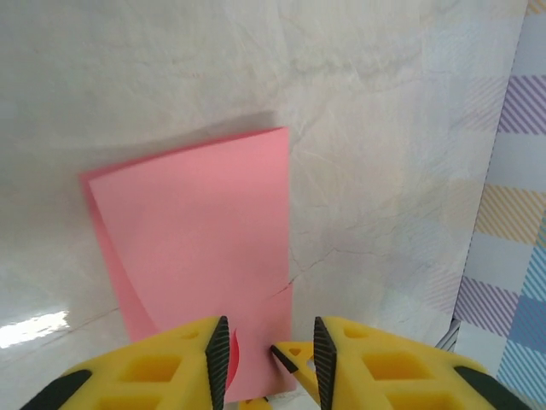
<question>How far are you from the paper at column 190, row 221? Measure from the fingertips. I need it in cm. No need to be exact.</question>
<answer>7</answer>
